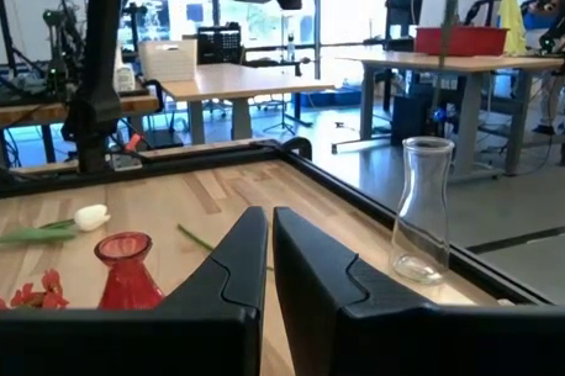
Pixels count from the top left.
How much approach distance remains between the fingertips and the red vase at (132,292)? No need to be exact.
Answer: It's 0.15 m.
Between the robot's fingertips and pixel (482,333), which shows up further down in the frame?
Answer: Pixel (482,333) is further down in the frame.
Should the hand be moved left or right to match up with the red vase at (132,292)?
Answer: The red vase at (132,292)? left.
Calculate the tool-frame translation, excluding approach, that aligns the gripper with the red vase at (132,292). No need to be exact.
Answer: It's 0.09 m to the left and 0.14 m down.
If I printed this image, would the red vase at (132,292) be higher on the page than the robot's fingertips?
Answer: No.
